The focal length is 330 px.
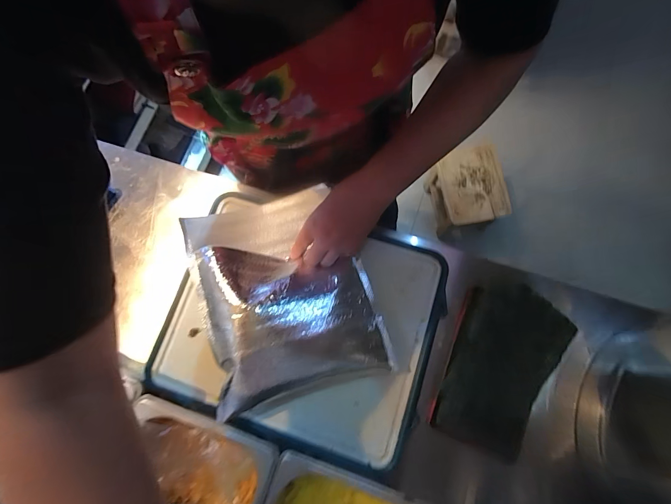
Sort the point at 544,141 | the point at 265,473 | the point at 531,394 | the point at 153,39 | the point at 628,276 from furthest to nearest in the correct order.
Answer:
the point at 544,141 → the point at 628,276 → the point at 531,394 → the point at 265,473 → the point at 153,39

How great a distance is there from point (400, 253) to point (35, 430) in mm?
402

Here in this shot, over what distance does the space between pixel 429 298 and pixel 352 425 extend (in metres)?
0.199

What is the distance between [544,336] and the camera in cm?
44.2

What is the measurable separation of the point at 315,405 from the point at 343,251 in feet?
0.692

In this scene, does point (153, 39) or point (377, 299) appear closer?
point (153, 39)

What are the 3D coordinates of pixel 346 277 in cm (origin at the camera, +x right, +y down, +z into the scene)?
(1.4, 3.5, 45.2)

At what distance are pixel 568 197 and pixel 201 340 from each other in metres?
1.524

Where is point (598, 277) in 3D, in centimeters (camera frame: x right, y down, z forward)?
(97.9, 9.6, 123.6)

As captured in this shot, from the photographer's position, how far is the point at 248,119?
25.2 cm

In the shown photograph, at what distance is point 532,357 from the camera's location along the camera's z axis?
444mm

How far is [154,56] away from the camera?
19.6 centimetres

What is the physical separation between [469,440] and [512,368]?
11.0cm

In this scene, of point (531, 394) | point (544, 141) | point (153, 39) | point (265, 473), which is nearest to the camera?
point (153, 39)

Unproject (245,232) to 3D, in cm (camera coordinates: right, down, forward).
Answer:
(-13.5, -2.9, 49.6)

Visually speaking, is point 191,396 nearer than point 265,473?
No

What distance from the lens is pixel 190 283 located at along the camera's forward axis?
19.14 inches

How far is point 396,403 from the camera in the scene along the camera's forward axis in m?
0.440

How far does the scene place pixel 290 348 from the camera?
43.9cm

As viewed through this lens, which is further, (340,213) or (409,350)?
(409,350)

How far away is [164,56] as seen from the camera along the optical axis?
0.198m

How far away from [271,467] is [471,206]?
98.2 cm

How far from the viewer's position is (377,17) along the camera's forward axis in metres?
0.221
